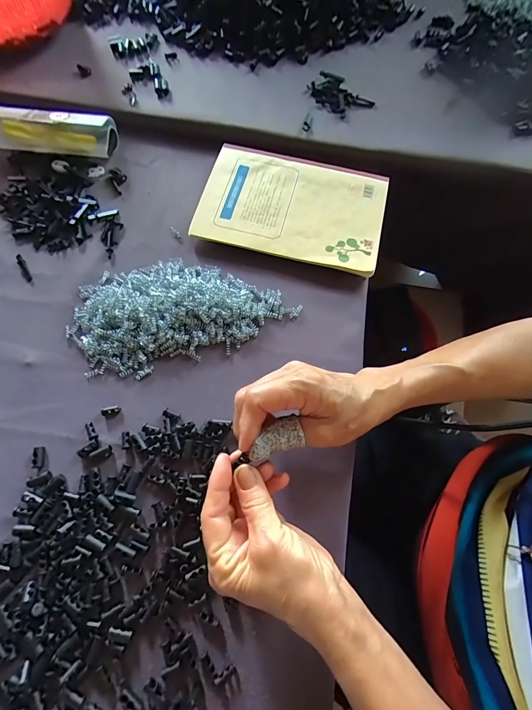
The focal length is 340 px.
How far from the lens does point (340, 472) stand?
0.30 metres

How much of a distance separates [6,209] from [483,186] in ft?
1.95

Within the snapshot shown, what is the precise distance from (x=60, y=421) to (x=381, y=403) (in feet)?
0.94

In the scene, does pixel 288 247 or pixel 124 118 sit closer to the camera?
pixel 288 247

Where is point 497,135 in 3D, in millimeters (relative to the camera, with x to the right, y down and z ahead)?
(297, -280, 430)

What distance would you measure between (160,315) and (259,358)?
10.7 centimetres

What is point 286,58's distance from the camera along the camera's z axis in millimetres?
470

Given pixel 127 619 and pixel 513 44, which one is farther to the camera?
pixel 513 44

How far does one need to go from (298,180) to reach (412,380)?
26.9 centimetres

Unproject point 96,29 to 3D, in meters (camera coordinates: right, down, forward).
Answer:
(-0.252, -0.484, 0.499)

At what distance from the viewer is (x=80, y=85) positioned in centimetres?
45.3

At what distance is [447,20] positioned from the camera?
47.8 cm

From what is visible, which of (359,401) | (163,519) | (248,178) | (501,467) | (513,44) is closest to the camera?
(359,401)

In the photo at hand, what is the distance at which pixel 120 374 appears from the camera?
328mm

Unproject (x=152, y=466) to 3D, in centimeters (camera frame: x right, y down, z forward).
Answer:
(-10.0, 9.8, 29.7)

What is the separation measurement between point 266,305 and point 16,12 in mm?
504

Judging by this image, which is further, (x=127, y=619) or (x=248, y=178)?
(x=248, y=178)

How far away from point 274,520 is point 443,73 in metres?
0.60

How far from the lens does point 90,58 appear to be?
46.8cm

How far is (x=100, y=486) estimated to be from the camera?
290 mm

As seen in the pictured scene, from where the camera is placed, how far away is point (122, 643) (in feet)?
0.83

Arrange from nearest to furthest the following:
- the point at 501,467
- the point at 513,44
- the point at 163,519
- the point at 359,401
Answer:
the point at 359,401, the point at 163,519, the point at 501,467, the point at 513,44

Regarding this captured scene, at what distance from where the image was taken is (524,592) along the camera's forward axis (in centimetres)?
25.3
